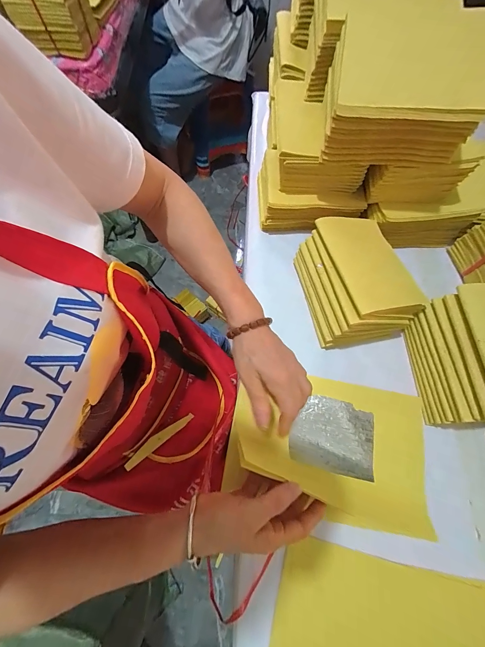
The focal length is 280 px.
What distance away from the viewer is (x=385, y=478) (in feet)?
1.067

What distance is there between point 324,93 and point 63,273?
1.460ft

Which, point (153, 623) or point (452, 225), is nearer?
point (452, 225)

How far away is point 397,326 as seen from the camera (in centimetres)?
39.8

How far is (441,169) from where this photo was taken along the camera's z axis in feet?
1.218

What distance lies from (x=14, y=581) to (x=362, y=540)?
36.1 cm

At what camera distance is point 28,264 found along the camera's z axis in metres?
0.158

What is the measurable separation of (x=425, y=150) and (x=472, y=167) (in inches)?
3.50

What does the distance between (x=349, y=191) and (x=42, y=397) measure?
47.1cm

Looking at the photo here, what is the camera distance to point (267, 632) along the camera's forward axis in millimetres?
323

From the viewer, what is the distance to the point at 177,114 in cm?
122.8

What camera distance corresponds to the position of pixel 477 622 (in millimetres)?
323

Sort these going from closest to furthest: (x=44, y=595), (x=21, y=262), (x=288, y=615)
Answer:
(x=21, y=262), (x=44, y=595), (x=288, y=615)

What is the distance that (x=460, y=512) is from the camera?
36.5cm

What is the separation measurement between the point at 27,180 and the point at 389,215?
0.458 m

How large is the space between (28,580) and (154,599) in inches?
46.39

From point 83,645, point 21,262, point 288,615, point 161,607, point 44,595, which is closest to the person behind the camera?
point 21,262

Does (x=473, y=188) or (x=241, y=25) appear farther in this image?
(x=241, y=25)

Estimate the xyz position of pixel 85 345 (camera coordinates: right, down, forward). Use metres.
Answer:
(-0.105, 0.015, 0.185)

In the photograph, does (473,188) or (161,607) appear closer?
(473,188)

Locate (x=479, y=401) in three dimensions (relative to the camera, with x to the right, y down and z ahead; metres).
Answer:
(0.277, 0.091, 0.324)

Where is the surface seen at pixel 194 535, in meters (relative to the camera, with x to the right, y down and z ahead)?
(-0.041, 0.182, 0.238)

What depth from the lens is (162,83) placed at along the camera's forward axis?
1.137m
